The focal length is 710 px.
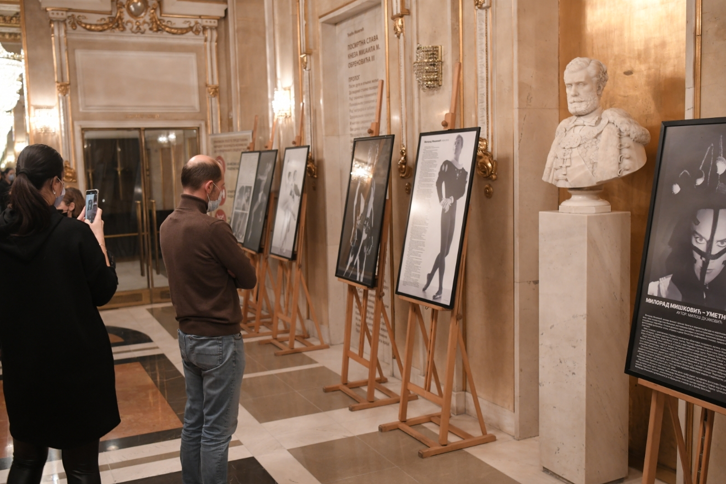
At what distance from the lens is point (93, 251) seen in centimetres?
247

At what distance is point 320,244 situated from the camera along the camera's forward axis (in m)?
6.89

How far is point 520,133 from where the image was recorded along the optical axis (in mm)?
4115

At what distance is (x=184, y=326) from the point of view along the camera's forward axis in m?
3.05

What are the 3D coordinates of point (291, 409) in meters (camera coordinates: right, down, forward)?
(-0.50, 1.17, 4.90)

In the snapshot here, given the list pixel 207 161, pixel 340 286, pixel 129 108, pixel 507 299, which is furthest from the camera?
pixel 129 108

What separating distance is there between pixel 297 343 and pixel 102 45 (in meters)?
4.67

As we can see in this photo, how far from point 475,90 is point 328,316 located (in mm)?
3085

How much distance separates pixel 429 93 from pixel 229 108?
514 cm

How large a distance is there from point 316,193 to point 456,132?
9.53 feet

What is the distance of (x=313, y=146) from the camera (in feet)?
22.6

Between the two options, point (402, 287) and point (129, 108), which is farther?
point (129, 108)

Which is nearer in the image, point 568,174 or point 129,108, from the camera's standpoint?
point 568,174

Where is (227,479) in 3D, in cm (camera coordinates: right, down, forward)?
(-62, 108, 320)

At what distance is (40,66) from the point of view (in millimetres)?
8466

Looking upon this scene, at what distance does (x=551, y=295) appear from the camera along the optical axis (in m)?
3.62

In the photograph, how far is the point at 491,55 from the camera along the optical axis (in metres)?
4.26

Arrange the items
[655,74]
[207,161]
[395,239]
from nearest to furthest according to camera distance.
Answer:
1. [207,161]
2. [655,74]
3. [395,239]

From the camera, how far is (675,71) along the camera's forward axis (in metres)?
3.52

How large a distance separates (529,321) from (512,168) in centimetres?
91

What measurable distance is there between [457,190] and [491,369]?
120 centimetres

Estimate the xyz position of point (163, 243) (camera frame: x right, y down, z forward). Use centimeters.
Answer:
(-86, 1, 305)

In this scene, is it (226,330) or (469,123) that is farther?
(469,123)
